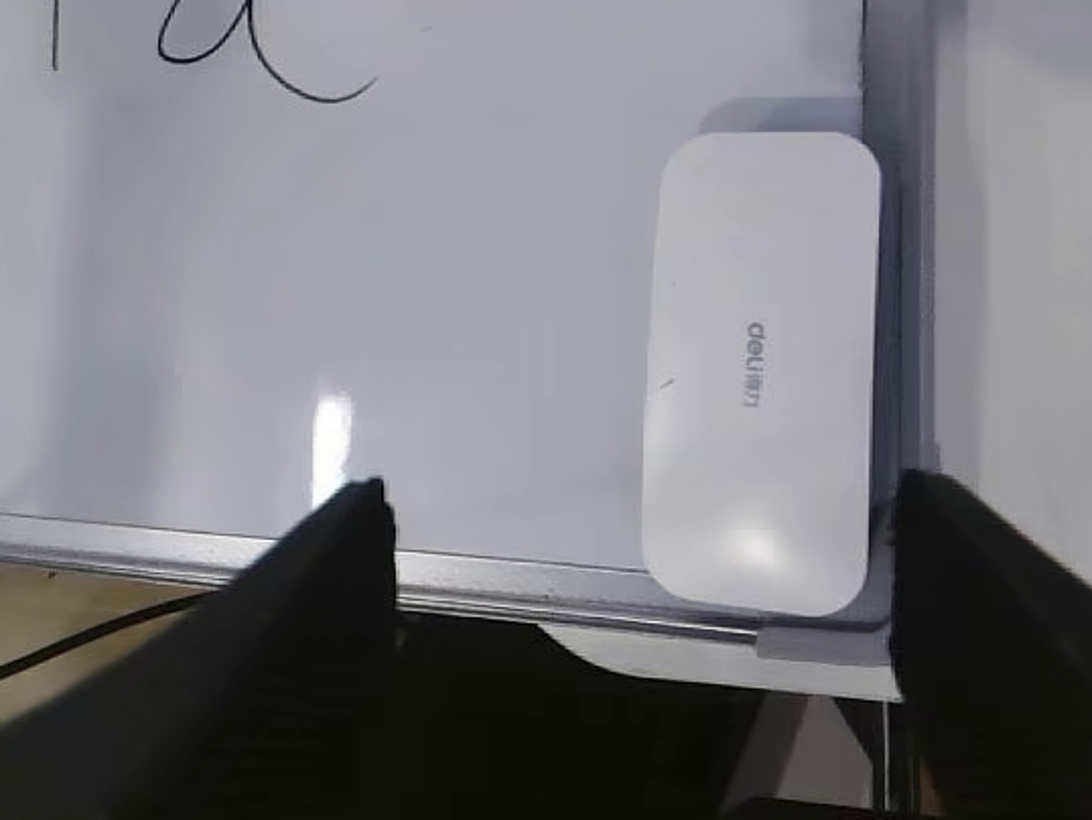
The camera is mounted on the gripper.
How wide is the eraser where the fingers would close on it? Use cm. 6.1
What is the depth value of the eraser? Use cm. 26.6
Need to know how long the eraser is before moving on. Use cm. 13.2
